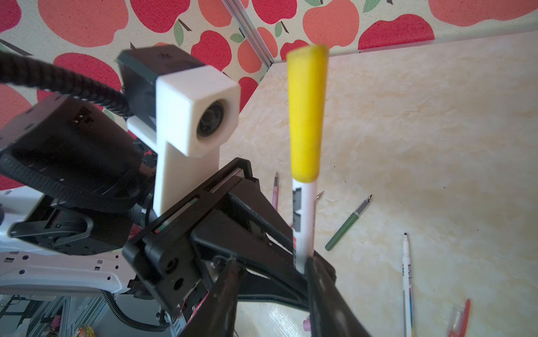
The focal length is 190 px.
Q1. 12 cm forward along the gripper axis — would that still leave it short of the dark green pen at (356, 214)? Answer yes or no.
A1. yes

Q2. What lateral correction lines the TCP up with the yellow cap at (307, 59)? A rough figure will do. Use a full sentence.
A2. Taken left-right from the claw, the yellow cap at (307, 59) is located 0.01 m right.

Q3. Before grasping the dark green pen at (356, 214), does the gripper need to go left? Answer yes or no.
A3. no

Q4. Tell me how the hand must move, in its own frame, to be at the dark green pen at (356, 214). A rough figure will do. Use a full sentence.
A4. The fingertips will meet the dark green pen at (356, 214) after a gripper-frame move of 0.15 m right, 0.15 m down and 0.20 m forward.

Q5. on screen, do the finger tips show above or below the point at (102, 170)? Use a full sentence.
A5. In the image, the finger tips are below the point at (102, 170).

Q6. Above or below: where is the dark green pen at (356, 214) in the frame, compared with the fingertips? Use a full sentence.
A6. The dark green pen at (356, 214) appears above the fingertips in the frame.

